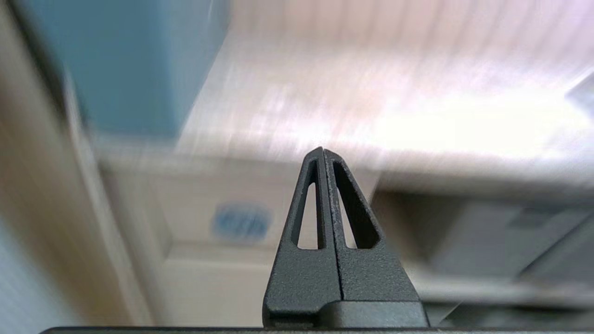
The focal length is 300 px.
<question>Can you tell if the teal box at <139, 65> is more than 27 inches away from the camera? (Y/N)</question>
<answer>N</answer>
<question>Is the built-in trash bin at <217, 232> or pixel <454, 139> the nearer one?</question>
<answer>pixel <454, 139></answer>
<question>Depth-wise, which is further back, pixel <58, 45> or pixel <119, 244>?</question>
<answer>pixel <119, 244></answer>
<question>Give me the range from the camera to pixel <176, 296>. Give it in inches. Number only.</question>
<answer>27.1</answer>
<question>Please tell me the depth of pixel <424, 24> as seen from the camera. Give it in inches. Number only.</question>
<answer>28.8</answer>
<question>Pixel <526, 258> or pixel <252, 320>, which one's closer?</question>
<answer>pixel <526, 258></answer>
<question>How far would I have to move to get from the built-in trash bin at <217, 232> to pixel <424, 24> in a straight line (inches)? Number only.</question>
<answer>26.7</answer>
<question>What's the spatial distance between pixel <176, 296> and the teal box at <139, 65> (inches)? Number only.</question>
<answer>22.4</answer>
